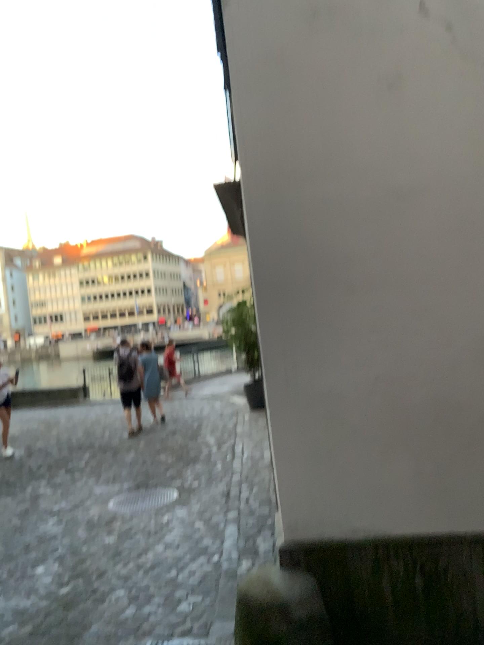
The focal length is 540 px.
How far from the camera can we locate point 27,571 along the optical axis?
3797mm

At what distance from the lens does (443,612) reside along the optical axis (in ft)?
7.59

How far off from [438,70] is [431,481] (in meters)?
1.76

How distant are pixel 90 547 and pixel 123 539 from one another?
268 millimetres

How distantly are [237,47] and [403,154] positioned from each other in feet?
2.85

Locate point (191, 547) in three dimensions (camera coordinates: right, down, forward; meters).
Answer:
(-0.38, 1.79, 4.18)

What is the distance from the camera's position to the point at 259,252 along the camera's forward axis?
2447mm

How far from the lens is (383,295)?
7.73ft

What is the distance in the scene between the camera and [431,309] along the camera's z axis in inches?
91.7

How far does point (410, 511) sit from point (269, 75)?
6.60 ft

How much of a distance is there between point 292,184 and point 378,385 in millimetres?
965

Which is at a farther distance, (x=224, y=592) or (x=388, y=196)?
(x=224, y=592)

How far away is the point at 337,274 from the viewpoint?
7.81 ft

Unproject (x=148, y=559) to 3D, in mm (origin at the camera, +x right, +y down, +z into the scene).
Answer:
(-676, 1790, 3969)

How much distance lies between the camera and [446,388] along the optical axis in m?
2.33

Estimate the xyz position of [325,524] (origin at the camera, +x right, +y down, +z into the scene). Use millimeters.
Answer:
(374, 927, 2402)

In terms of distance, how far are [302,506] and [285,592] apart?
1.17 feet

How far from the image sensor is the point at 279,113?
2.40 meters

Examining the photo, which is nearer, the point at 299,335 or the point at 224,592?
the point at 299,335

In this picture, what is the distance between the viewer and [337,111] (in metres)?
2.36

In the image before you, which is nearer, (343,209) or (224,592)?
(343,209)
